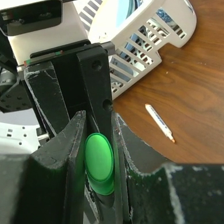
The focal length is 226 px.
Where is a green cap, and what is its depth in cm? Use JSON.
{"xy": [100, 161], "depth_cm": 11.2}
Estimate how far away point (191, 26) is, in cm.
46.2
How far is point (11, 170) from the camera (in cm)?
3.3
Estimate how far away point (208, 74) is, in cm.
42.1
